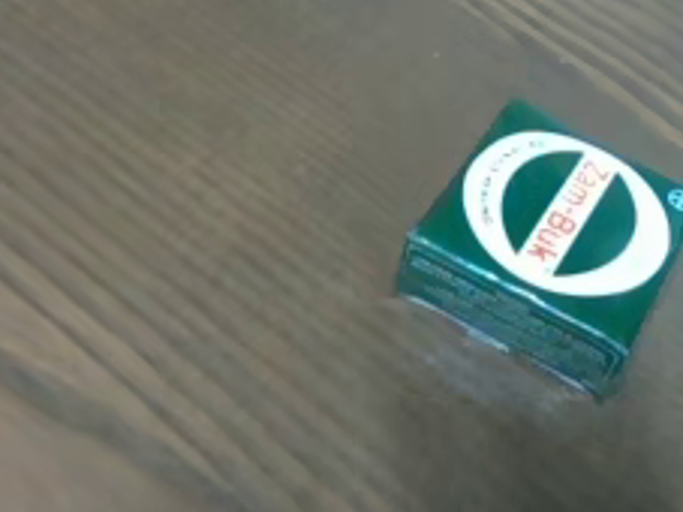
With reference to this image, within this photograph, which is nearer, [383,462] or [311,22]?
[383,462]

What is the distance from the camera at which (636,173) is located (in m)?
0.264

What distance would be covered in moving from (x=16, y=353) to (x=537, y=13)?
8.13 inches

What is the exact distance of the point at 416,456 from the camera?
0.766 ft

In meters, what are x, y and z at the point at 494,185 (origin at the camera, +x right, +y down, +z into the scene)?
(0.040, -0.018, 0.254)

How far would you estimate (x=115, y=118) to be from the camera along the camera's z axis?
11.52 inches

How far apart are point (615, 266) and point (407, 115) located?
0.302ft

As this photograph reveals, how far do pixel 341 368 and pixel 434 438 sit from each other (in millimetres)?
29

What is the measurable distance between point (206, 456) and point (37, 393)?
0.040 metres

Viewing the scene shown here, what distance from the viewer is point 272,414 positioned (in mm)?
238

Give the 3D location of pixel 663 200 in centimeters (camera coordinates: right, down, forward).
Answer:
(8.8, -1.6, 25.9)

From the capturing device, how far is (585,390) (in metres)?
0.247

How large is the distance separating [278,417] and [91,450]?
4.1cm

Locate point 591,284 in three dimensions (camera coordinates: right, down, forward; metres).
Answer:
(0.062, 0.007, 0.238)

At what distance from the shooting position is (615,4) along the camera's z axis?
356 millimetres

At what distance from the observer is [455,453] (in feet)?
0.770

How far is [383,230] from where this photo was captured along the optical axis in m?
0.276

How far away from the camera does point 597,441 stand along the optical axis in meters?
0.239

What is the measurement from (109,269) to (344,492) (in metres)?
0.083
